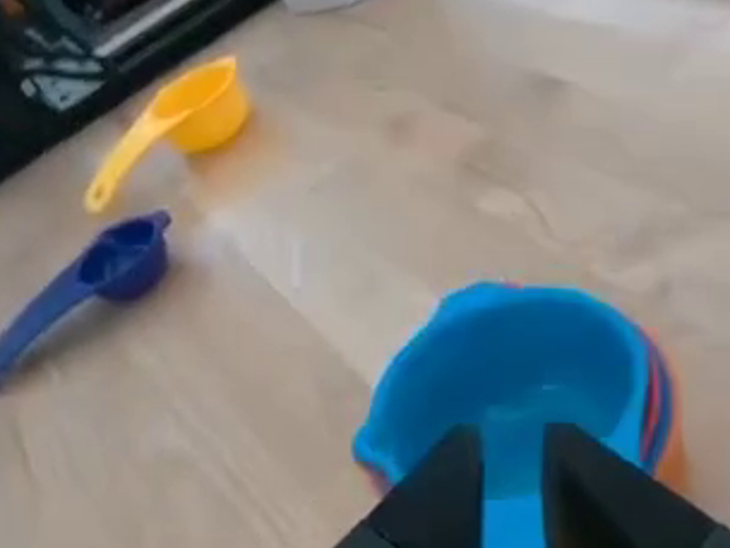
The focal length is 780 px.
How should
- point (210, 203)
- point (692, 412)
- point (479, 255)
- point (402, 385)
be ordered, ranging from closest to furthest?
1. point (402, 385)
2. point (692, 412)
3. point (479, 255)
4. point (210, 203)

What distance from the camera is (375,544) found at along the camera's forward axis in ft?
0.224

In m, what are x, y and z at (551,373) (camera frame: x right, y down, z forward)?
(0.052, 0.028, 0.213)

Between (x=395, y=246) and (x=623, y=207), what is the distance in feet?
0.348

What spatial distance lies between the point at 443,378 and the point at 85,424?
220 mm

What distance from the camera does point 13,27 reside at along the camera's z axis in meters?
0.650

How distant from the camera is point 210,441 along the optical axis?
325 mm

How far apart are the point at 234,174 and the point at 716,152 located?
0.285 meters

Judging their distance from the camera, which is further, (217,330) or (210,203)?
(210,203)

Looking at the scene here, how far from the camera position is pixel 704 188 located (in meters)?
0.307

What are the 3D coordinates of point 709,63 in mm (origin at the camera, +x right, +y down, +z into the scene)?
(166, -101, 367)

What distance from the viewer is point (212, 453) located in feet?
1.049

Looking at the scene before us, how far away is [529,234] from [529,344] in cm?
12.8

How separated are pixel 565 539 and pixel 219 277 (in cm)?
34.1

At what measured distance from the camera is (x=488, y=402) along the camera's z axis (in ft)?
0.717

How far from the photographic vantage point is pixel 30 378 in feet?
1.382

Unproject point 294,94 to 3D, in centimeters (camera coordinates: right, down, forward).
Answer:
(-4.6, -12.0, 53.8)

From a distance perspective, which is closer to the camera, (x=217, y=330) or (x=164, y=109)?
(x=217, y=330)

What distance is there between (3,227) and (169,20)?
0.806 ft

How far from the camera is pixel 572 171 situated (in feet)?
1.153

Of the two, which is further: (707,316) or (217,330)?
(217,330)

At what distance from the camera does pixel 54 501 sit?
34.0 cm

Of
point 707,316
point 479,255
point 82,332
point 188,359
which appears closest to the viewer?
point 707,316
